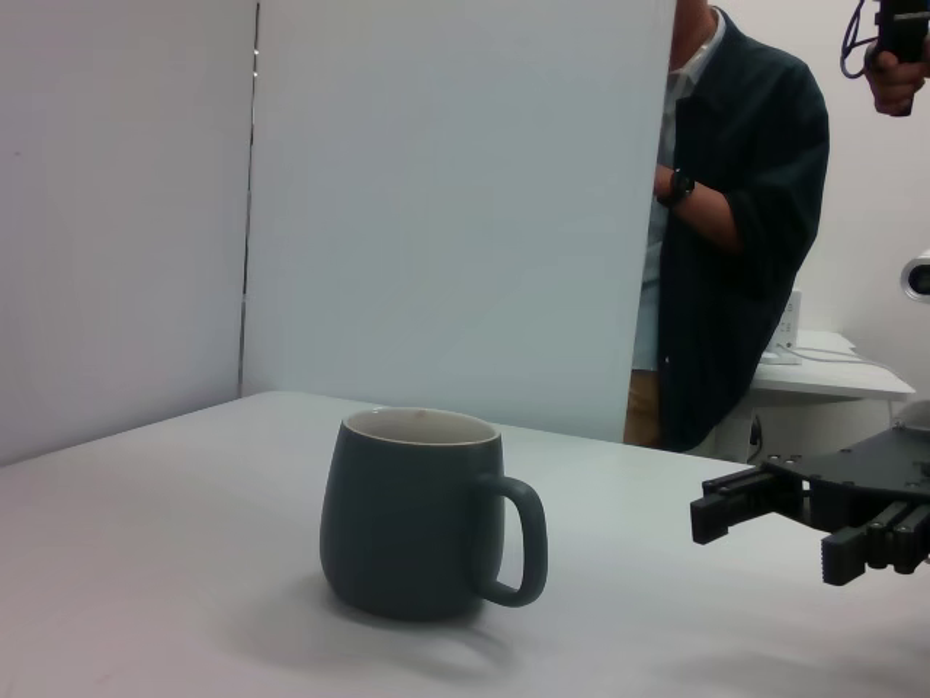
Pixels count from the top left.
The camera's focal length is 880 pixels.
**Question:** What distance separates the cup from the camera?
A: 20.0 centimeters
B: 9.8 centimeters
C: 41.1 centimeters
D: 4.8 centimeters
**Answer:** C: 41.1 centimeters

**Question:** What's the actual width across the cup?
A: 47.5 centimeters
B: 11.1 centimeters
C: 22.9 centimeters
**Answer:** B: 11.1 centimeters

